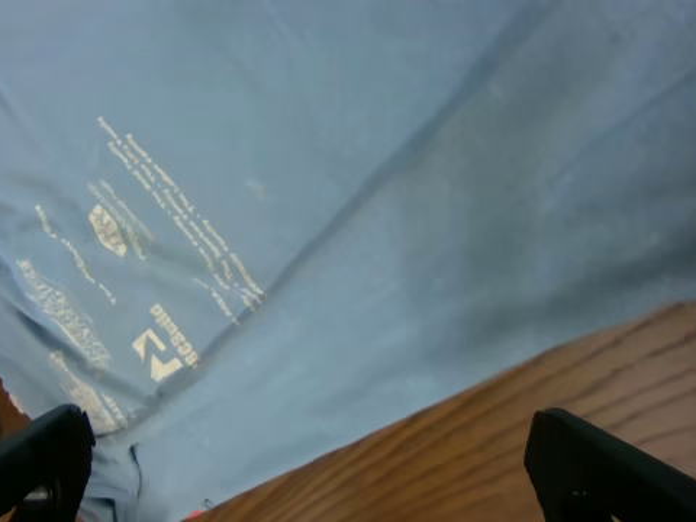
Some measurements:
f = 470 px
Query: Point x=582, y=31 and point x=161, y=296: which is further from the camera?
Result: Point x=161, y=296.
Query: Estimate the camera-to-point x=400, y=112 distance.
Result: 18.9 cm.
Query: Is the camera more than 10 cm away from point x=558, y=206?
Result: Yes.
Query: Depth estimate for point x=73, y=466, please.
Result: 8.5 cm.
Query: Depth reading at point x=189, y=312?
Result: 30.1 cm.
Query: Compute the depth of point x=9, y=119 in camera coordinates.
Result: 31.3 cm.
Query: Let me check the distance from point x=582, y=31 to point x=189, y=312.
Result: 25.4 cm.
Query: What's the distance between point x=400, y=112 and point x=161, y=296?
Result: 20.6 cm.
